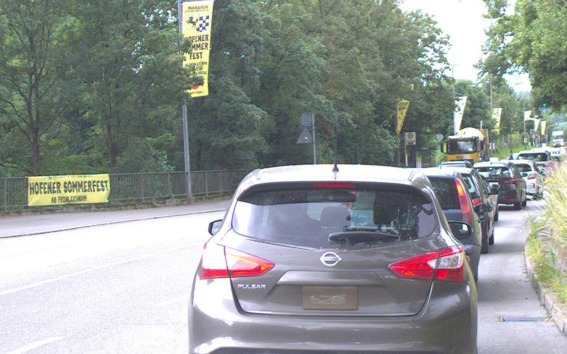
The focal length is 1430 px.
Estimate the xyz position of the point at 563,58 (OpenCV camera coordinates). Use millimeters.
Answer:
(11343, -4792, 58217)

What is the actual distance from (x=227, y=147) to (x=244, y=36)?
5.09m

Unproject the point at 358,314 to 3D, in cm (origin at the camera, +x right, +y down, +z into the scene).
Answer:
(43, 78, 814)

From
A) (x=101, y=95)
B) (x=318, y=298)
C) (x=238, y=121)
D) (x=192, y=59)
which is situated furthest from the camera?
(x=238, y=121)

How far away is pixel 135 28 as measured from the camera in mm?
49306

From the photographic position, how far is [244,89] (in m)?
58.3

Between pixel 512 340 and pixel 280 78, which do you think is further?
pixel 280 78

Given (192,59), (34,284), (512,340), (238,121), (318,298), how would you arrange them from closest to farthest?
(318,298), (512,340), (34,284), (192,59), (238,121)

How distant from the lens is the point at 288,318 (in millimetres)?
8232

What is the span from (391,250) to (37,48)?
43.3 meters

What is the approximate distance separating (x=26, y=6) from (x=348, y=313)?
136 feet

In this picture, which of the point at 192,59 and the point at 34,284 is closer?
the point at 34,284

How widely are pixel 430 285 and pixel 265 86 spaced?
185 feet

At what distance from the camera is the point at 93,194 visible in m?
46.1

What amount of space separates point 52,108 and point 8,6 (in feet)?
13.0

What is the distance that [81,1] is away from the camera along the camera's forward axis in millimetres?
50975

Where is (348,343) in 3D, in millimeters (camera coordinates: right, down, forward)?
(365, 934, 8054)

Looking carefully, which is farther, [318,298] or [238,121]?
[238,121]

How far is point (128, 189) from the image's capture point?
159 feet

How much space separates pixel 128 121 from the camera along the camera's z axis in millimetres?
50790

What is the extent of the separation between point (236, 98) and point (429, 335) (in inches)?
2026

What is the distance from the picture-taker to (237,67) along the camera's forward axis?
59.2 m

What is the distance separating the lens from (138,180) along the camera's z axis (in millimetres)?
49829
